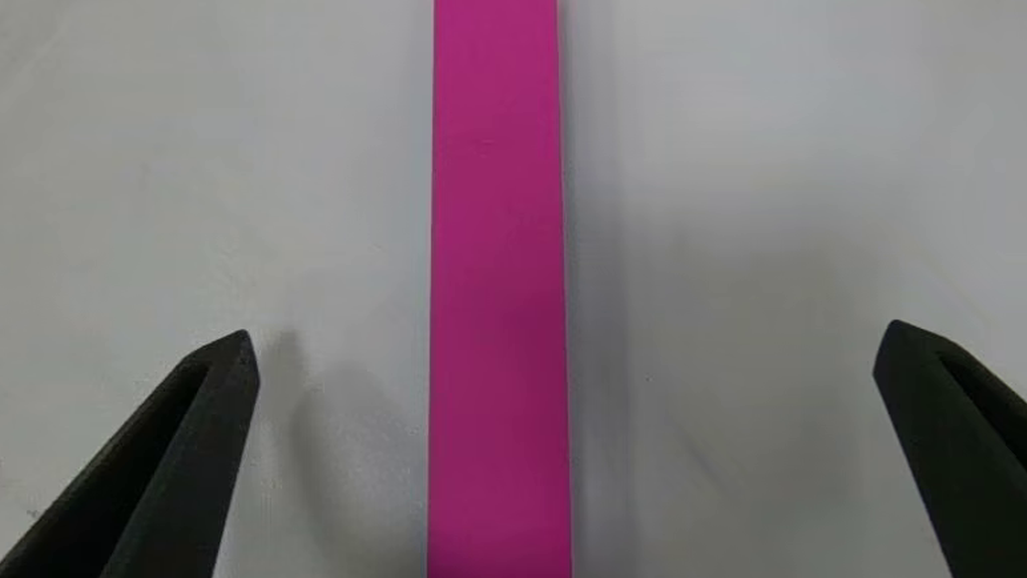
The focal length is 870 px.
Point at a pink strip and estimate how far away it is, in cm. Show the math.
Position in the image: (498, 233)
Endpoints: (431, 317), (566, 317)
Apparent size = 566 - 431 = 135 px
Real size: about 2.0 cm
Distance = focal length * real size / apparent size = 870 * 2.0 / 135 = 12.9 cm
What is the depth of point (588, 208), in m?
0.147
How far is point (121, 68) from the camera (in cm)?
15.2
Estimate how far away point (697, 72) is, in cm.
15.3
